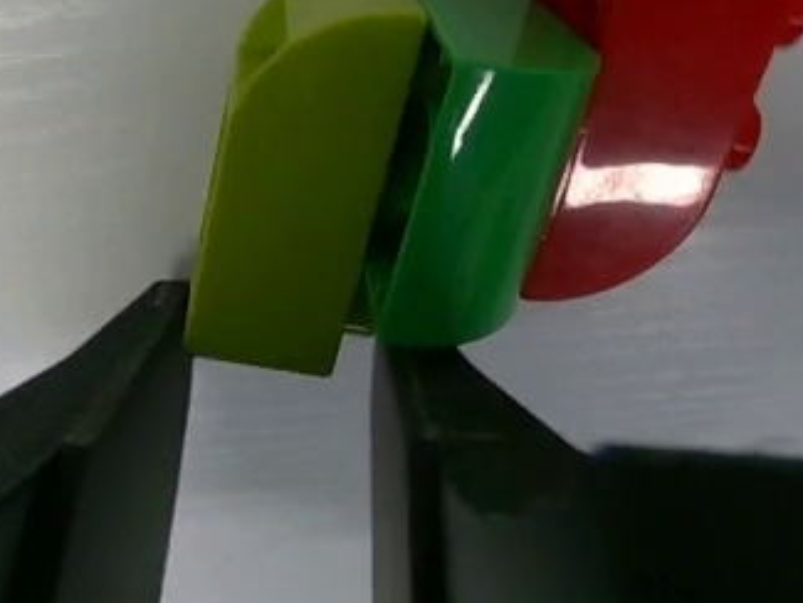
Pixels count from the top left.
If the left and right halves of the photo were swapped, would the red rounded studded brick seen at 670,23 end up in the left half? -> yes
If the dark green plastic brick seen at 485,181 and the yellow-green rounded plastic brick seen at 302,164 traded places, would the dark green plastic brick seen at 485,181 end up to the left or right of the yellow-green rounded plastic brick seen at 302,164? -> left
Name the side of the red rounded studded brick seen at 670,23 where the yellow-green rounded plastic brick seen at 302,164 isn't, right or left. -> right
